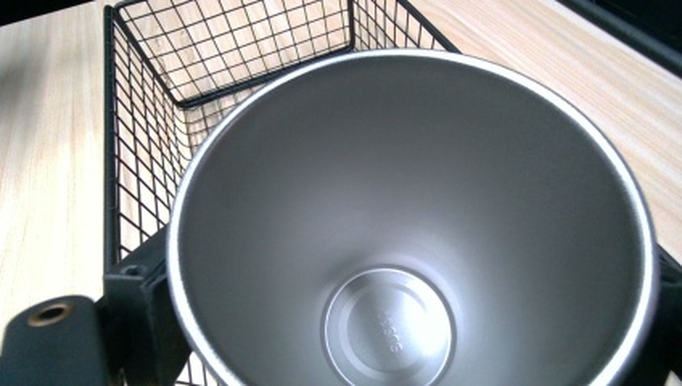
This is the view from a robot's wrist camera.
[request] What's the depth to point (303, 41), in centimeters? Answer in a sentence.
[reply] It's about 27.8 cm away.
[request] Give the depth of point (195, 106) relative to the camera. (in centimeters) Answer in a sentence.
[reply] The camera is 26.0 cm from point (195, 106).
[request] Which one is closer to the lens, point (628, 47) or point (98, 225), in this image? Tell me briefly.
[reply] Point (98, 225), I think.
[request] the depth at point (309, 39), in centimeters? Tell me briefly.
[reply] Roughly 27.8 cm from the viewpoint.
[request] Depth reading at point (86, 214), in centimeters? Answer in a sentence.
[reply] Its depth is about 21.5 cm.
